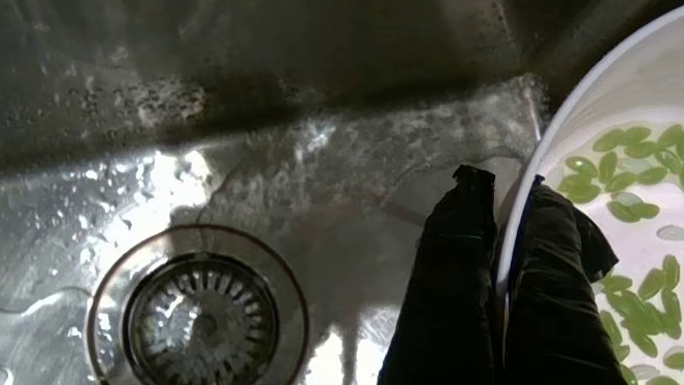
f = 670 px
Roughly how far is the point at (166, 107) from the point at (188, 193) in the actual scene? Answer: Roughly 0.062 m.
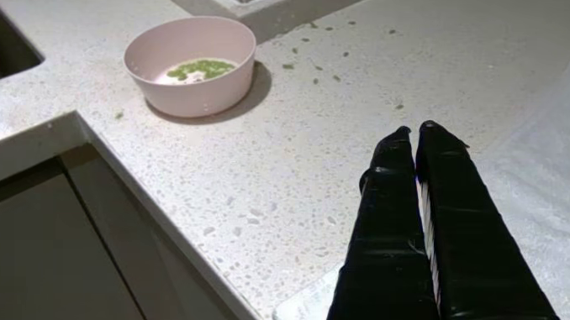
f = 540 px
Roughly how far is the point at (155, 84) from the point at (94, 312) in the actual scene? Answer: Roughly 0.356 m.
